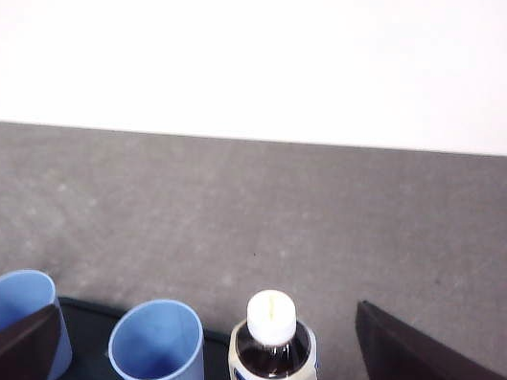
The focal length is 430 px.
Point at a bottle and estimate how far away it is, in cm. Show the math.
Location: (273, 348)
Endpoints: (229, 367), (315, 367)
Span in the image = 315 - 229 = 86 px
Actual span: about 5.7 cm
Distance = focal length * actual span / span in the image = 430 * 5.7 / 86 = 28.5 cm
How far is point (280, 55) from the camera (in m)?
0.697
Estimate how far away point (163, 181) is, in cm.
73.7
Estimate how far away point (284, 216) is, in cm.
64.0
